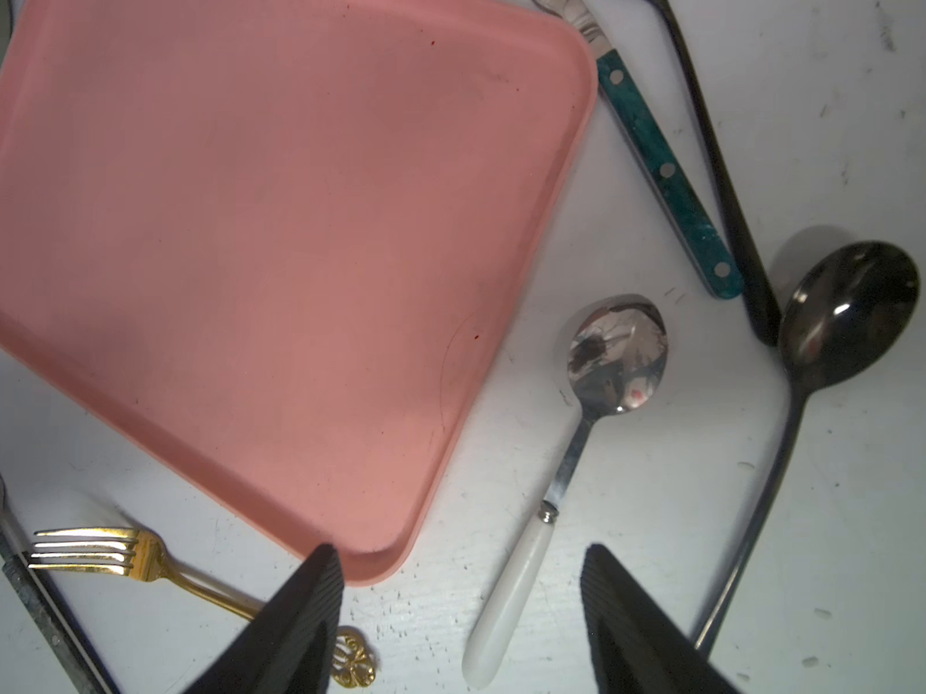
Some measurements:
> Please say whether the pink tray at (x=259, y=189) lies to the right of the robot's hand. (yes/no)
no
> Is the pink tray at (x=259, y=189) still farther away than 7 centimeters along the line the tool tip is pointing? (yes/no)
yes
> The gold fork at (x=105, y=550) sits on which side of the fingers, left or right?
From what I can see, left.
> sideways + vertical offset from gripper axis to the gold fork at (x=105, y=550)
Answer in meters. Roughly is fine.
The alignment correction needed for the gold fork at (x=105, y=550) in the end effector's frame is 0.22 meters left and 0.13 meters down.
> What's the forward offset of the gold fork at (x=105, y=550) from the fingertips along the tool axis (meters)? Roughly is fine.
0.10 meters in the pointing direction.
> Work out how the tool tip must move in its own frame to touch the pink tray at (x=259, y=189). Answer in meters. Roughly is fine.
Move the gripper 0.12 meters left, 0.06 meters up and 0.17 meters forward.
